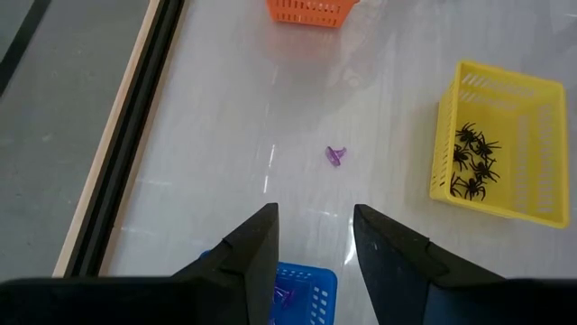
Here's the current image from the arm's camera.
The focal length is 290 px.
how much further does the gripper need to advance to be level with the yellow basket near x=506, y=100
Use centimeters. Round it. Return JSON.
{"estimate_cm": 23}
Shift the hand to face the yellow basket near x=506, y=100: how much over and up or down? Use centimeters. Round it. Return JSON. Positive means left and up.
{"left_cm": -23, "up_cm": 1}
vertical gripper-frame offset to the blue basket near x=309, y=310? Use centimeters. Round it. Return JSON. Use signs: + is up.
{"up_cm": -16}
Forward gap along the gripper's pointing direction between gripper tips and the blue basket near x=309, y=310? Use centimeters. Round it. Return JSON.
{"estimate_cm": 11}
